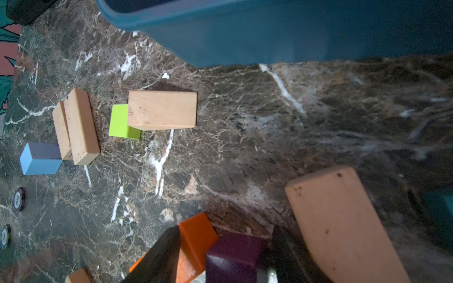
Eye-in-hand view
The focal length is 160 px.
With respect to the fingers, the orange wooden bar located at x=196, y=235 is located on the left.
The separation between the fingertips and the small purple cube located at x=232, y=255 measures 1.2 cm.
